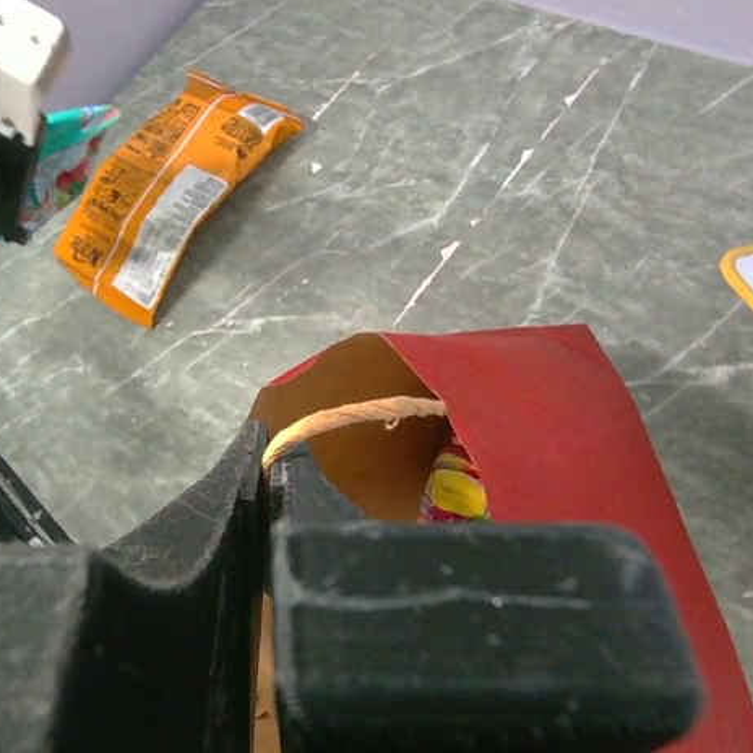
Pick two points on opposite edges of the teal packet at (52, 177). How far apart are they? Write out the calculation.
True span ≈ 9.2 cm
Edges: (28, 230), (86, 108)
Apparent span = sqrt((86 - 28)^2 + (230 - 108)^2) = 135 px
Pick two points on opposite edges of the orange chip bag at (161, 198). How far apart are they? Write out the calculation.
True span ≈ 26.5 cm
Edges: (92, 291), (242, 93)
Apparent span = sqrt((242 - 92)^2 + (291 - 93)^2) = 248 px
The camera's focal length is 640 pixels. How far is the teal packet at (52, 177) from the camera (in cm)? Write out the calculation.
Depth = focal length * true span / apparent span = 640 * 9.2 / 135 = 43.6 cm
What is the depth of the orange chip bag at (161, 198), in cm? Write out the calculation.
Depth = focal length * true span / apparent span = 640 * 26.5 / 248 = 68.4 cm
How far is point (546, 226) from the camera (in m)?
0.56
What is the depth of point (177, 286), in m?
0.66
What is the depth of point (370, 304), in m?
0.58
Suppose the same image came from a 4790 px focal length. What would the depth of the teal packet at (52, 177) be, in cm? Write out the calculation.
Depth = focal length * true span / apparent span = 4790 * 9.2 / 135 = 326.4 cm
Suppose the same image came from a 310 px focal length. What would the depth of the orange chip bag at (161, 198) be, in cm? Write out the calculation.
Depth = focal length * true span / apparent span = 310 * 26.5 / 248 = 33.1 cm
